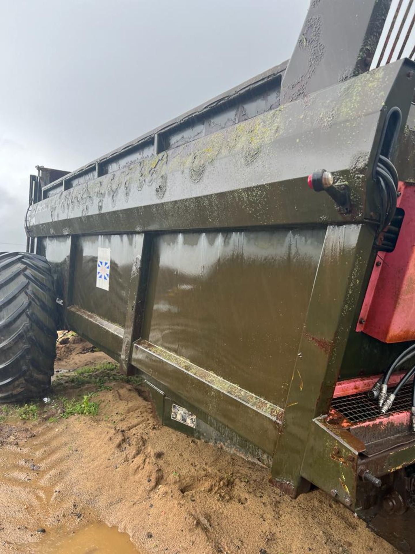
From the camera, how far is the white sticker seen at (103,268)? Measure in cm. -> 379
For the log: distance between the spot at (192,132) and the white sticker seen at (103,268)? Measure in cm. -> 130
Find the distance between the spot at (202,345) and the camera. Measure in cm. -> 261
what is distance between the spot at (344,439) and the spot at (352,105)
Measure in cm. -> 127
